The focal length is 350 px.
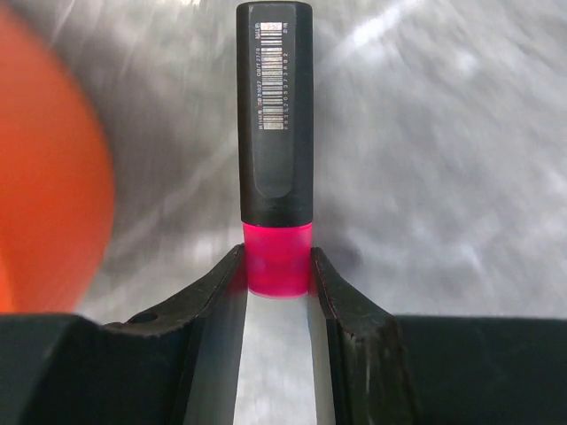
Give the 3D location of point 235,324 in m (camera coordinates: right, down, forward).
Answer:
(-0.016, 0.034, 0.105)

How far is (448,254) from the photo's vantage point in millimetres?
186

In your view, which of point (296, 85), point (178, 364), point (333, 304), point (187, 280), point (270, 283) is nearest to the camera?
point (178, 364)

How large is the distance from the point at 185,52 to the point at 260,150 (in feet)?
0.181

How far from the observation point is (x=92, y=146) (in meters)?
0.120

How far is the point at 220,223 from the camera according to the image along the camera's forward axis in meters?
0.168

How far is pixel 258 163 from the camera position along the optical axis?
0.116m

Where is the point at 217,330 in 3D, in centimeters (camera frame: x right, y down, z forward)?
(-1.7, 2.8, 8.1)

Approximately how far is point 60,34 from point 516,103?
0.188 meters

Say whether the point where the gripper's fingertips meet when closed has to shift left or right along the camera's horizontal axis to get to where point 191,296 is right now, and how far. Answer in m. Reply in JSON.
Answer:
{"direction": "left", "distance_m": 0.020}

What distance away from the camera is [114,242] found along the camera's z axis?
168 millimetres

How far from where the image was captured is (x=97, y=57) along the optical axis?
0.434 ft

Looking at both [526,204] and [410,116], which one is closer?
[410,116]

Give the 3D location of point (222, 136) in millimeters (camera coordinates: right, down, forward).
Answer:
(-29, -32, 149)

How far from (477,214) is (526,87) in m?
0.062

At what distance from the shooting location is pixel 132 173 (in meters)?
0.154

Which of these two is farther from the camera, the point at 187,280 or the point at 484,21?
the point at 187,280

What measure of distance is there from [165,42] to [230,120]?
3.8 centimetres

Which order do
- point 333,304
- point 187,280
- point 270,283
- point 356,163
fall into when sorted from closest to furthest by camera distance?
point 333,304 < point 270,283 < point 356,163 < point 187,280

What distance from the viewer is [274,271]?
130 millimetres

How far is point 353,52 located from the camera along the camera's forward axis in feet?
0.455

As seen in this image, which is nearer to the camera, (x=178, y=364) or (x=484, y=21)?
(x=178, y=364)

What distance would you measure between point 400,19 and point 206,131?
0.089 metres

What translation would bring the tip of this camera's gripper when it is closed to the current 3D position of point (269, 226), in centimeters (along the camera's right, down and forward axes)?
(-0.2, -1.3, -2.6)

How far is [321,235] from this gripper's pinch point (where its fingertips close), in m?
0.033

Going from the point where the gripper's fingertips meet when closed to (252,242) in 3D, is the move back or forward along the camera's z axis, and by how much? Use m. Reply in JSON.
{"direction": "back", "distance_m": 0.021}

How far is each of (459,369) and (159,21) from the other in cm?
14.5
